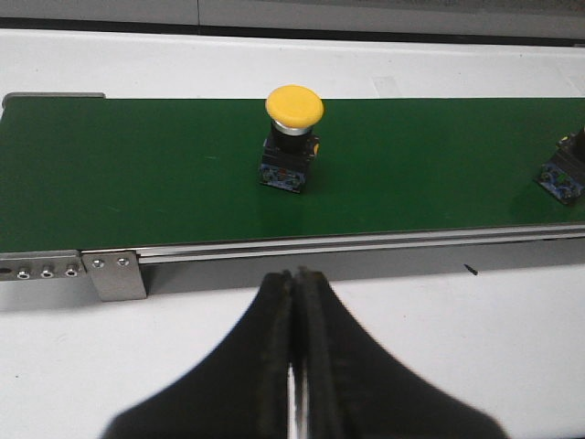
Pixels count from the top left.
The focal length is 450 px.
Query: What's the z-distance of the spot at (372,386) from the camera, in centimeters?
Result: approx. 6.8 centimeters
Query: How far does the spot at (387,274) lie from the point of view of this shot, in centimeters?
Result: approx. 39.0 centimeters
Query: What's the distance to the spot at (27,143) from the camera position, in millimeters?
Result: approx. 342 millimeters
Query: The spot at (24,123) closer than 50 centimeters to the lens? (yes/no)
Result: yes
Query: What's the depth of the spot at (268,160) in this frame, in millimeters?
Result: approx. 318 millimeters
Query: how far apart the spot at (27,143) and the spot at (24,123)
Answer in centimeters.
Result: approx. 2.2 centimeters
